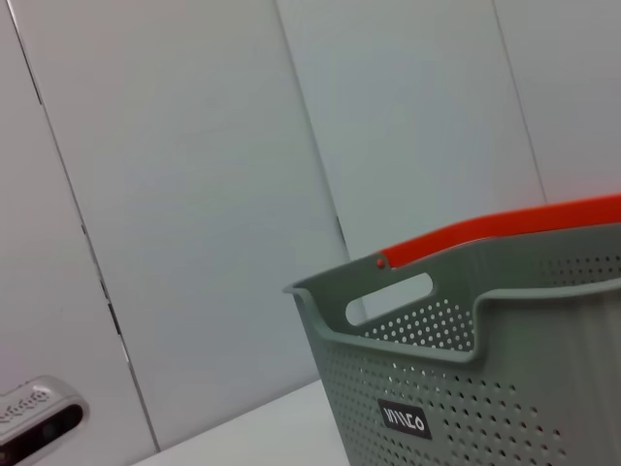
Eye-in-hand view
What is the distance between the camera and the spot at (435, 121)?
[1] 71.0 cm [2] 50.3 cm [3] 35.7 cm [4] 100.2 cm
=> 1
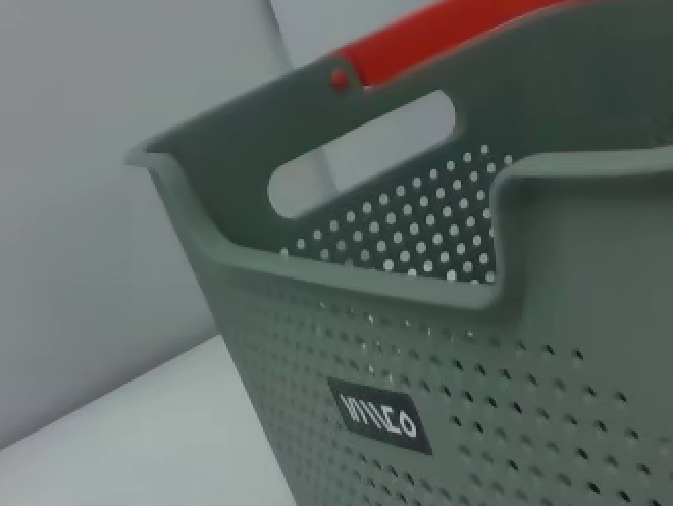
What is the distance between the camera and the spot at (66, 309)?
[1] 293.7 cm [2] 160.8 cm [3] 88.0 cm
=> 3
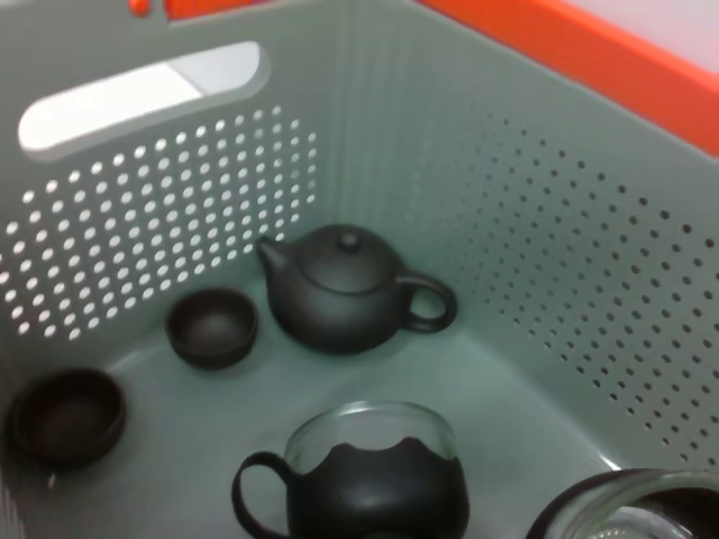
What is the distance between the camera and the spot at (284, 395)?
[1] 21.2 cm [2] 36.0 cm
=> 2
